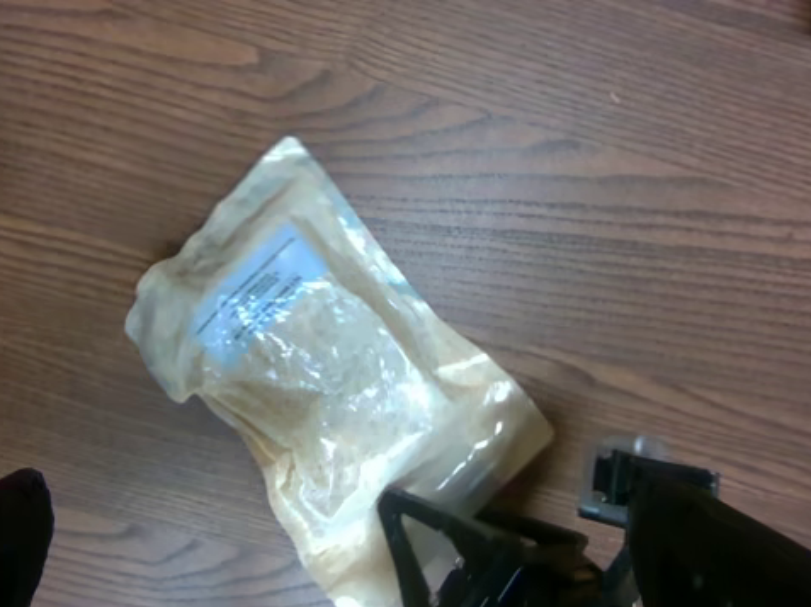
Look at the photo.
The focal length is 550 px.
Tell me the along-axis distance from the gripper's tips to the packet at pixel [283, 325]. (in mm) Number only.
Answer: 196
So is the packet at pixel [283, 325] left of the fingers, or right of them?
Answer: left
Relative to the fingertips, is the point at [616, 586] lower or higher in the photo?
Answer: lower
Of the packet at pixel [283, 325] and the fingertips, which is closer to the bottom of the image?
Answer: the fingertips
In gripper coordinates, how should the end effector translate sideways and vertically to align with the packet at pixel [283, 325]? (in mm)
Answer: left 27; down 69
